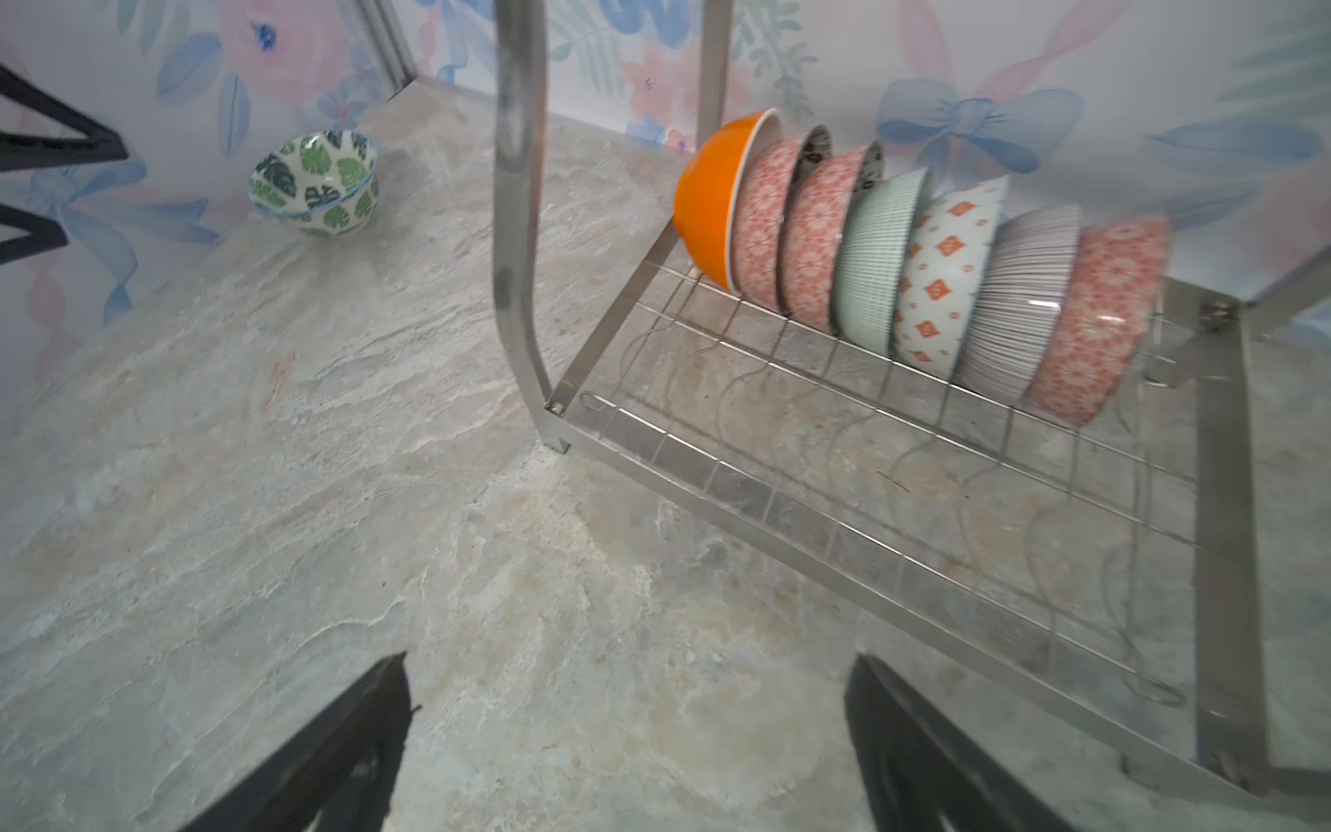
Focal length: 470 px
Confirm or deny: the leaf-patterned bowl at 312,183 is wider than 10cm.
yes
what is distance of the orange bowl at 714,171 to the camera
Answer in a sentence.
The depth is 30.8cm.
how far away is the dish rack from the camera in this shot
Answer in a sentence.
The camera is 32.4cm from the dish rack.
